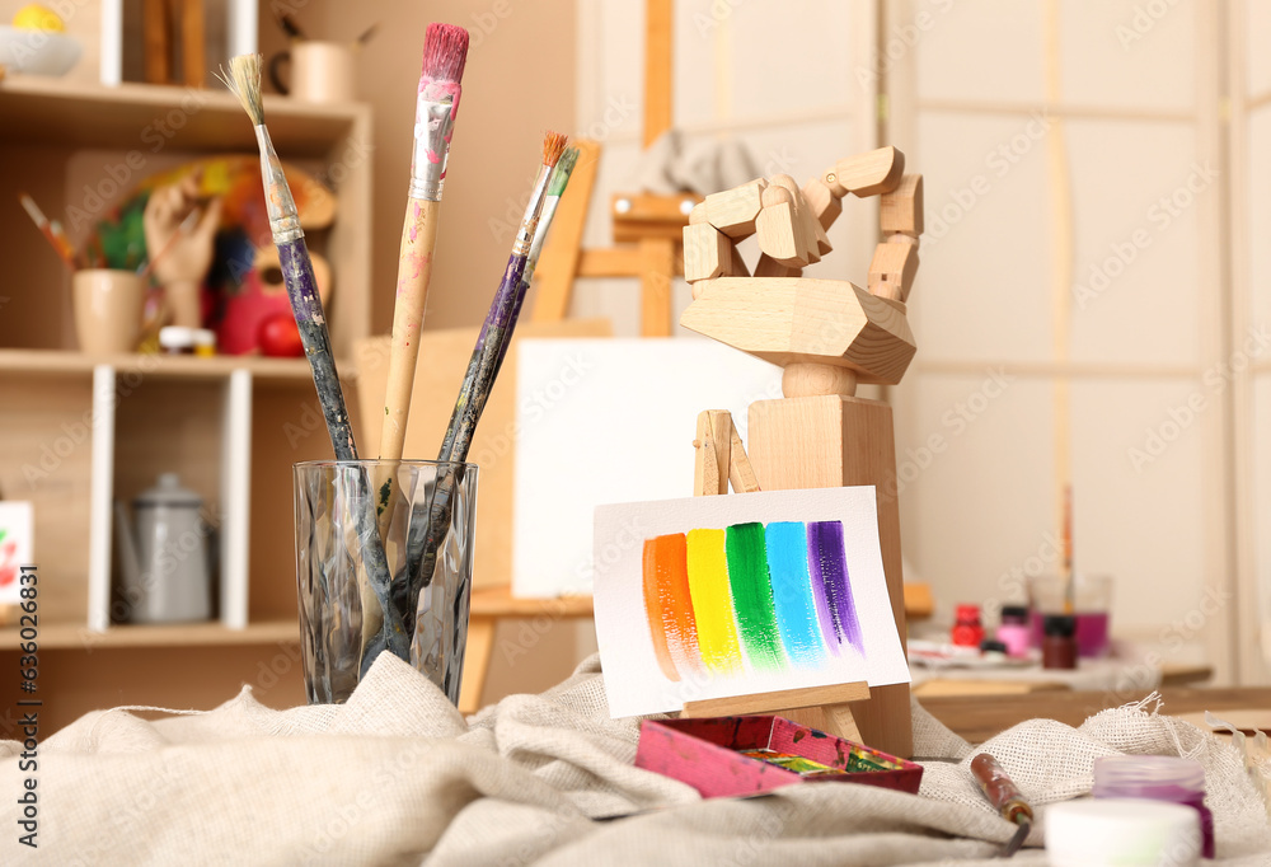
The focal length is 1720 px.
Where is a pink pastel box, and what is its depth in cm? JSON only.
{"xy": [747, 774], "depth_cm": 66.0}
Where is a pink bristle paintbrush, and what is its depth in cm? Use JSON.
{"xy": [422, 221], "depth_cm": 81.6}
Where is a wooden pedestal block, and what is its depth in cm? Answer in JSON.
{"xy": [836, 463], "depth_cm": 83.6}
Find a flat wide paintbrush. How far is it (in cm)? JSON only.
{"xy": [318, 345], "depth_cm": 80.6}
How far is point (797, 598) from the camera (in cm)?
80.8
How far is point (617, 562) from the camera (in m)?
0.796
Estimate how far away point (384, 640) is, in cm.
77.9
